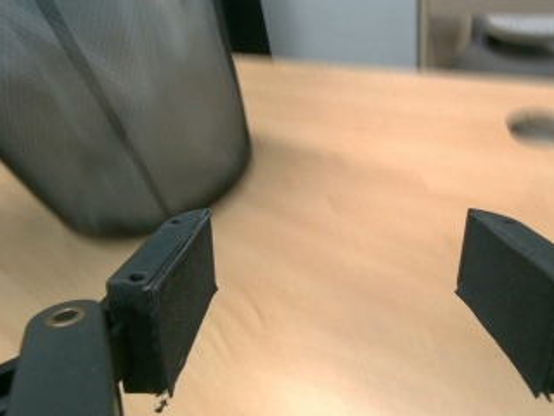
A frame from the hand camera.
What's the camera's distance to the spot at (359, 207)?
28.8 cm.
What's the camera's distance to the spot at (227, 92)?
29.9 cm.
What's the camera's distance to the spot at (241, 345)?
22.5 cm.
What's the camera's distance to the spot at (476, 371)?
18.1 cm.
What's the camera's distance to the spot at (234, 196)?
33.5 cm.
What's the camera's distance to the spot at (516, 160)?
28.5 cm.
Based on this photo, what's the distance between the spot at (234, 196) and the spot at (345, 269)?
13.0 cm.
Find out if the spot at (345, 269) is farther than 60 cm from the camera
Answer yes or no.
No.
